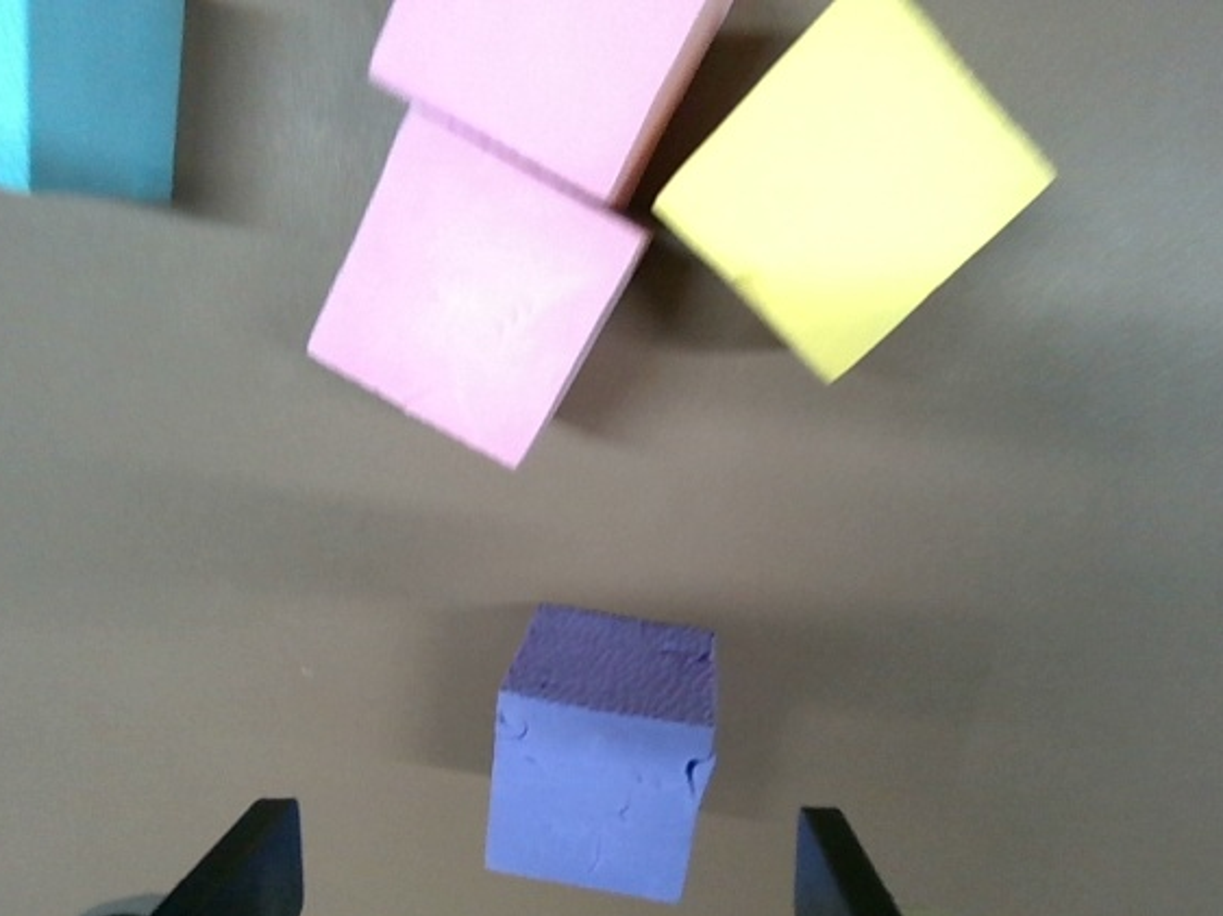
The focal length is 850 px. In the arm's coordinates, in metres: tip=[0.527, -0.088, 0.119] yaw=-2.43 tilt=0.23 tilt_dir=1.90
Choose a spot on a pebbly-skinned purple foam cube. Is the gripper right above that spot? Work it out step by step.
Pebbly-skinned purple foam cube: pixel (608, 697)
Where the gripper would land: (602, 613)
Gap right in the image ≈ 0.005 m
Gap up in the image ≈ -0.008 m
Image right, in the arm's axes = (cos(yaw), sin(yaw)) = (cos(-2.43), sin(-2.43)) = (-0.757, -0.653)
Image up, in the arm's axes = (-sin(yaw), cos(yaw)) = (0.653, -0.757)
Move = gap right × image right + gap up × image up = 0.005 × (-0.757, -0.653) + (-0.008) × (0.653, -0.757) = (-0.009, 0.003) m
Goal = tip + move = (0.527, -0.088) + (-0.009, 0.003) = (0.518, -0.085) m
Distance to move = √((-0.009)² + 0.003²) = 0.009 m
Lined up (within 0.02 m)? 0.009 < 0.02, so yes
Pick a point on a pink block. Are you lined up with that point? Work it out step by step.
Pink block: pixel (482, 277)
Where the gripper would land: (602, 613)
Gap right in the image ≈ -0.022 m
Gap up in the image ≈ 0.108 m
Image right, in the arm's axes = (cos(yaw), sin(yaw)) = (cos(-2.43), sin(-2.43)) = (-0.757, -0.653)
Image up, in the arm's axes = (-sin(yaw), cos(yaw)) = (0.653, -0.757)
Move = gap right × image right + gap up × image up = -0.022 × (-0.757, -0.653) + 0.108 × (0.653, -0.757) = (0.087, -0.067) m
Goal = tip + move = (0.527, -0.088) + (0.087, -0.067) = (0.614, -0.155) m
Distance to move = √(0.087² + (-0.067)²) = 0.110 m
Lined up (within 0.02 m)? 0.110 ≥ 0.02, so no
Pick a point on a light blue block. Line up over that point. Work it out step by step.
Light blue block: pixel (27, 96)
Where the gripper would land: (602, 613)
Gap right in the image ≈ -0.125 m
Gap up in the image ≈ 0.149 m
Image right, in the arm's axes = (cos(yaw), sin(yaw)) = (cos(-2.43), sin(-2.43)) = (-0.757, -0.653)
Image up, in the arm's axes = (-sin(yaw), cos(yaw)) = (0.653, -0.757)
Move = gap right × image right + gap up × image up = -0.125 × (-0.757, -0.653) + 0.149 × (0.653, -0.757) = (0.192, -0.031) m
Goal = tip + move = (0.527, -0.088) + (0.192, -0.031) = (0.719, -0.119) m
Distance to move = √(0.192² + (-0.031)²) = 0.194 m
Lined up before the move (within 0.02 m)? 0.194 ≥ 0.02, so no
